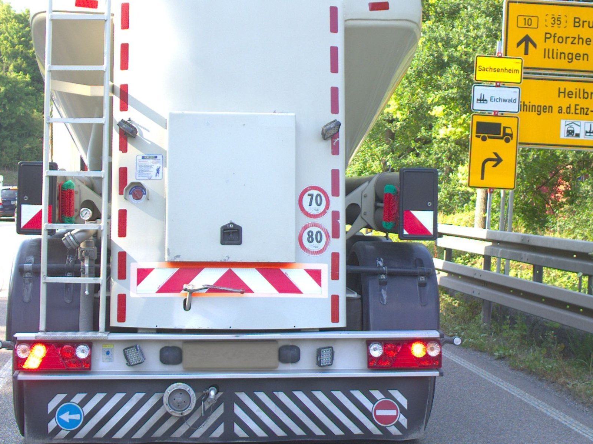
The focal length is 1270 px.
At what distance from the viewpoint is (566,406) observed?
9503 millimetres

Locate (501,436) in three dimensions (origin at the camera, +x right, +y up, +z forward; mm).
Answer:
(1333, -1388, 8297)

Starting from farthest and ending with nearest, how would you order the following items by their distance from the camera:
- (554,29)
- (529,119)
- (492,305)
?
(554,29) > (529,119) > (492,305)

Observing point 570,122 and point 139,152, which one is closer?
point 139,152

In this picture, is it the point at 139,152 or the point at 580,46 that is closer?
the point at 139,152

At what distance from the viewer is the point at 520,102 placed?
15.3 m

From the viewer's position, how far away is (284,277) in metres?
7.14

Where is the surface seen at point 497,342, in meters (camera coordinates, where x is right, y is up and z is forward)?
(2.00, -1.19, 12.68)

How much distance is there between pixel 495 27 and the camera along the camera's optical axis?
23.2 metres

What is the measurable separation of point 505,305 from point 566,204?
65.9 feet

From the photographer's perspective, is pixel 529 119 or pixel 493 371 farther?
pixel 529 119

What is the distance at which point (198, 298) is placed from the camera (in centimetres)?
715

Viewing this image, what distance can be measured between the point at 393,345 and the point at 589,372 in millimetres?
4219

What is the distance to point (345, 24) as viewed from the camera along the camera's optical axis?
24.5 ft

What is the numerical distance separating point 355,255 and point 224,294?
2.05 m

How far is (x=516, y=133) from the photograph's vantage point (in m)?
15.3

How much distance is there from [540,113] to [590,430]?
9.70 metres

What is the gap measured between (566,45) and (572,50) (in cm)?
10

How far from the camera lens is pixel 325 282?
7202mm

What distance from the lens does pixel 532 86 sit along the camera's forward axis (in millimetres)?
15385

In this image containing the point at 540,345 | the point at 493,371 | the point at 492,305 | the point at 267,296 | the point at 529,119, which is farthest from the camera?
the point at 529,119

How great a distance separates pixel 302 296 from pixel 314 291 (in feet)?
0.25

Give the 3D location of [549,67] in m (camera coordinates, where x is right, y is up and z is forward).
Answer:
(3.51, 2.13, 17.64)
